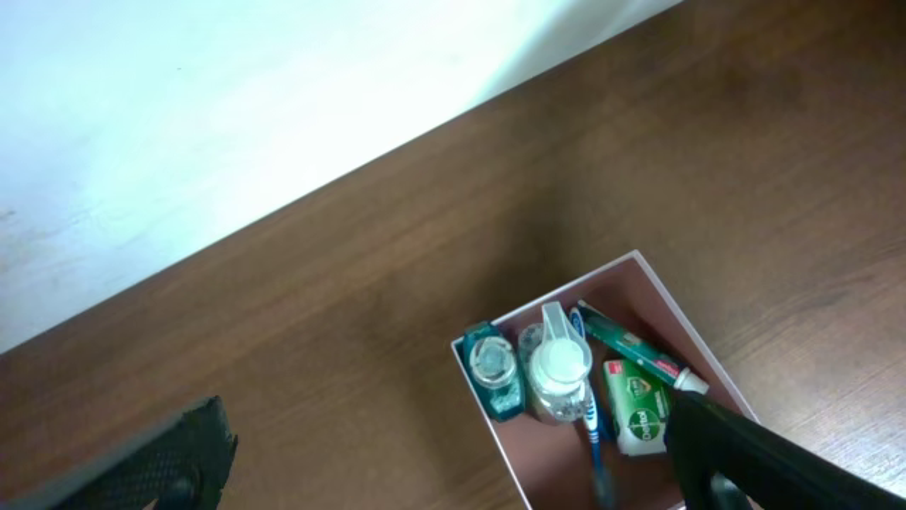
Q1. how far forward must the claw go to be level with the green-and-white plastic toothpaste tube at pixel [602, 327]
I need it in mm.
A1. Around 309 mm to go.

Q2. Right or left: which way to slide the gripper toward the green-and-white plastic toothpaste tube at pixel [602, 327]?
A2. Right, I think.

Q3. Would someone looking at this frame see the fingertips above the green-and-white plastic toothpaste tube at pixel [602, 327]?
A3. No.

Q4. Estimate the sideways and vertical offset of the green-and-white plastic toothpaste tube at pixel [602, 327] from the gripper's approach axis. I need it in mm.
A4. Shift 147 mm right and 194 mm down.

